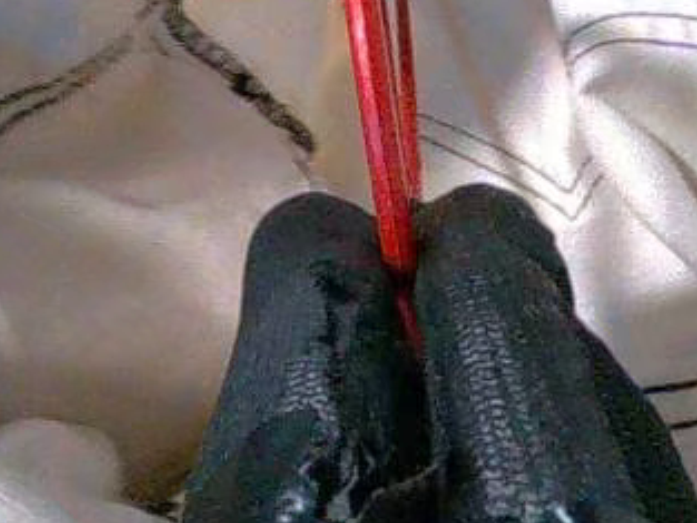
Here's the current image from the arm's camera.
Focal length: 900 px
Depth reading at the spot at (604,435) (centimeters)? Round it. The distance from the camera to the spot at (604,435) is 6 cm.
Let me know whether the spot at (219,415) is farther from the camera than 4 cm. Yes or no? Yes
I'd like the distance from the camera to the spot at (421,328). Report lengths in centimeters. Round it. The estimated depth of the spot at (421,328) from the camera is 7 cm.
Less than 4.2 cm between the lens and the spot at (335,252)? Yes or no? No
